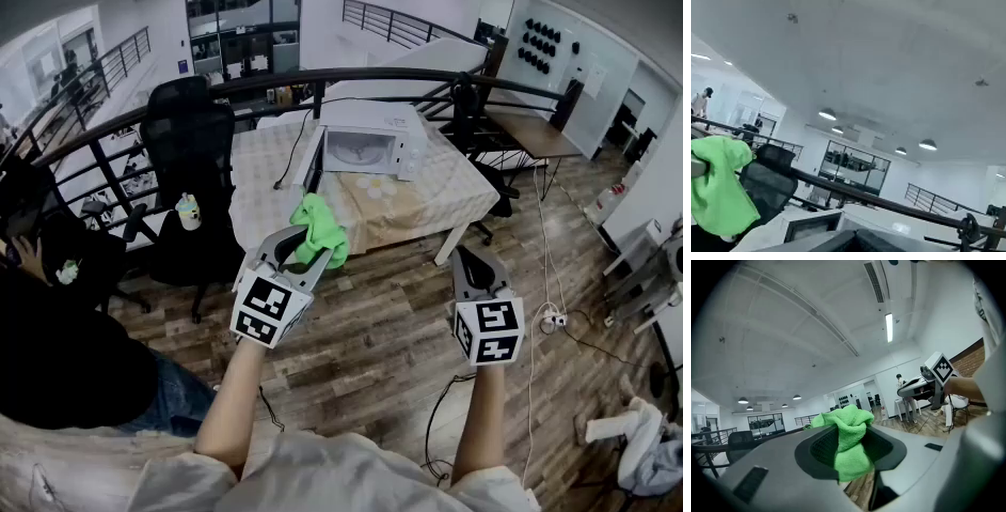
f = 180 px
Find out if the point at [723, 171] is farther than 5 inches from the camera yes
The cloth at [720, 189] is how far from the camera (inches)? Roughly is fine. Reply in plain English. Depth: 7 inches.
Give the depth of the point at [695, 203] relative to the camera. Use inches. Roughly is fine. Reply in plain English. Around 7 inches.
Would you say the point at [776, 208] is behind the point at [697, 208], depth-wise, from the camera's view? yes
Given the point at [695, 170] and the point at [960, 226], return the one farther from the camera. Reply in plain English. It would be the point at [960, 226].
